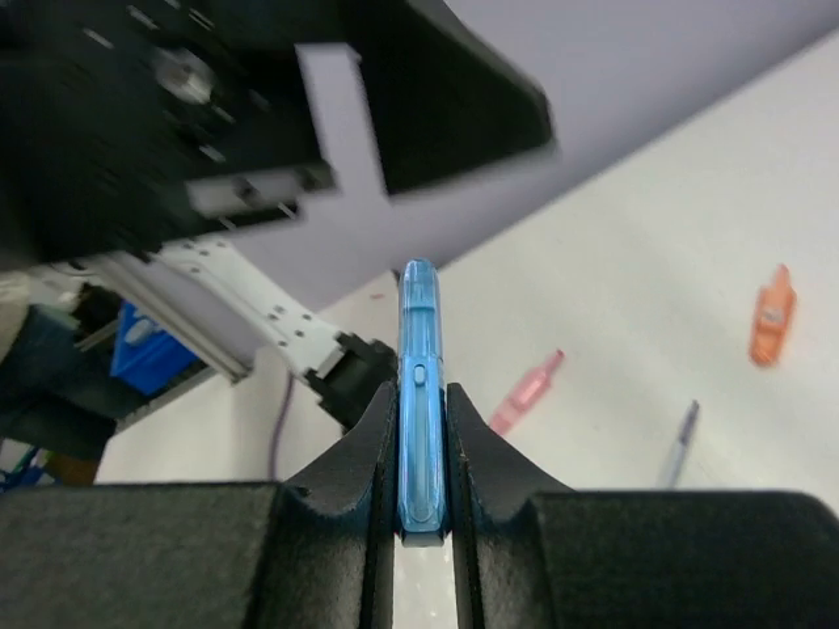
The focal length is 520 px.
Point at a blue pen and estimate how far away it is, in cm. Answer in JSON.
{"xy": [420, 328], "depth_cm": 14.6}
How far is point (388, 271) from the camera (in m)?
0.811
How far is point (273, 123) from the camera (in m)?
0.158
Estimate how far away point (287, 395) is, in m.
0.744
